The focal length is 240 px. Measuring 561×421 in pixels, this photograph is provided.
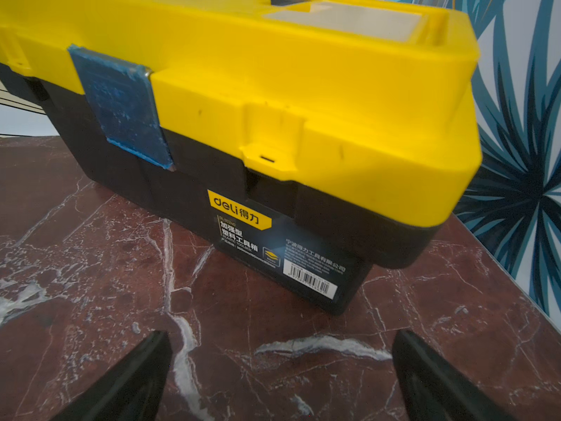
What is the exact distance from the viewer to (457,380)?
69mm

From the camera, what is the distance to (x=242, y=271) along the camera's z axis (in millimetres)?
223

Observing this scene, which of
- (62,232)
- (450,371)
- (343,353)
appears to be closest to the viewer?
(450,371)

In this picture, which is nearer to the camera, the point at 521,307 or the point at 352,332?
the point at 352,332

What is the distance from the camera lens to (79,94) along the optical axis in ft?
0.517

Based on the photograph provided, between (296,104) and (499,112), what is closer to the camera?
(296,104)

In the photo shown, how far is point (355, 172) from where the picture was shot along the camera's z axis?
3.61 inches

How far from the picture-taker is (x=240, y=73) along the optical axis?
10.2 cm

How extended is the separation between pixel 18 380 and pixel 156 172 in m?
0.157

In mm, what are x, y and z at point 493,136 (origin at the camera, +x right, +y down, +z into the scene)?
(269, -87, 297)

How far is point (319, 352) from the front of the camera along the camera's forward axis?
181mm

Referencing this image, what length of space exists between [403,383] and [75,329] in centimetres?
22.5

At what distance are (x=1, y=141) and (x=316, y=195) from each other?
1.617 feet

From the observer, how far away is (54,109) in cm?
20.6

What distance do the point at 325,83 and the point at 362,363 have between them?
18.1 centimetres

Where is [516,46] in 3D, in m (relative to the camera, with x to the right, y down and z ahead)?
(0.266, -0.172, 0.263)

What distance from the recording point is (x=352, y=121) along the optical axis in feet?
0.293

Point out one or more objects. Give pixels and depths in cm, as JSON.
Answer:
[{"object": "yellow-and-black toolbox", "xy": [241, 109], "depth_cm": 10.2}]
